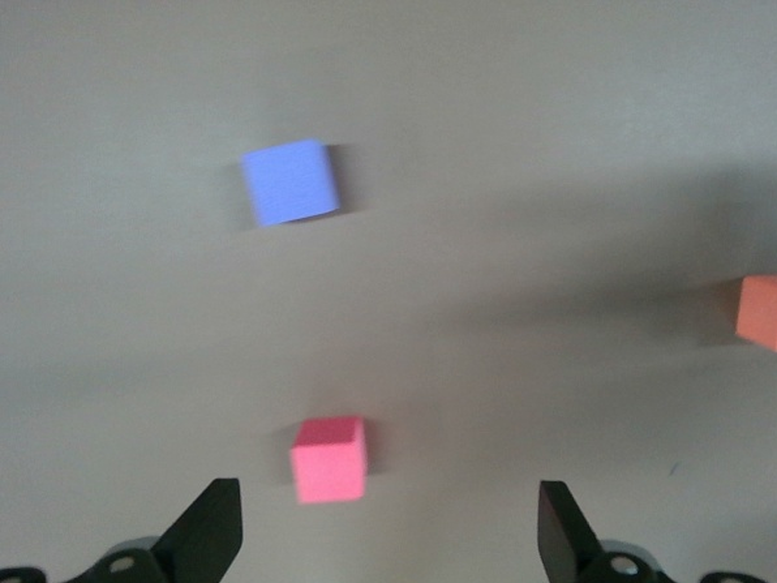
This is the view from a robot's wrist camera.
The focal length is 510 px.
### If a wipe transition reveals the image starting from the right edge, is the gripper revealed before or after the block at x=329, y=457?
Before

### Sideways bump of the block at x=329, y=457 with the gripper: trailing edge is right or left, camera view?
Right

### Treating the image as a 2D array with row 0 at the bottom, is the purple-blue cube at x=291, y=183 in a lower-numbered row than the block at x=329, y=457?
No

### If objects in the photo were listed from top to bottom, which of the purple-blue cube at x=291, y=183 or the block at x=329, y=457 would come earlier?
The purple-blue cube

